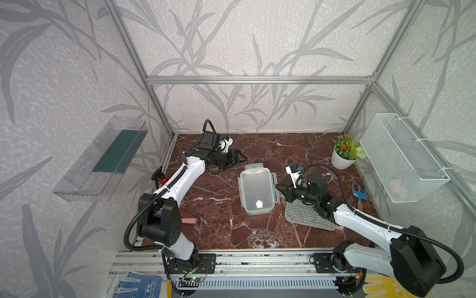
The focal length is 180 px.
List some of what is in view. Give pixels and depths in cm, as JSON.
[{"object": "green sponge pad", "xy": [119, 157], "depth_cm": 63.8}, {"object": "potted plant white pot", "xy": [338, 162], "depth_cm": 99.0}, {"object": "white wire basket", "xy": [412, 171], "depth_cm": 62.1}, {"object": "aluminium frame rails", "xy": [371, 80], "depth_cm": 95.2}]
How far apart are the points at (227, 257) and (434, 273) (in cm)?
65.5
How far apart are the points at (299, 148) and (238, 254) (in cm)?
69.3
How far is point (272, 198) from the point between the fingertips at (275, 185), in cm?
5.8
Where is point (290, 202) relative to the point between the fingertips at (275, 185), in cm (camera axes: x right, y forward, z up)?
4.7, -9.1, -4.6
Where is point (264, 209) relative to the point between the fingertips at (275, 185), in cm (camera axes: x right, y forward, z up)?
-4.8, 1.2, -10.8
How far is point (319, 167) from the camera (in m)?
1.06
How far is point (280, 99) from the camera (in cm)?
108.1
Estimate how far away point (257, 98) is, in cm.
107.8
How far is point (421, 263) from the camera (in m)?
0.41
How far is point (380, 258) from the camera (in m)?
0.51
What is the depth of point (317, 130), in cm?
126.7
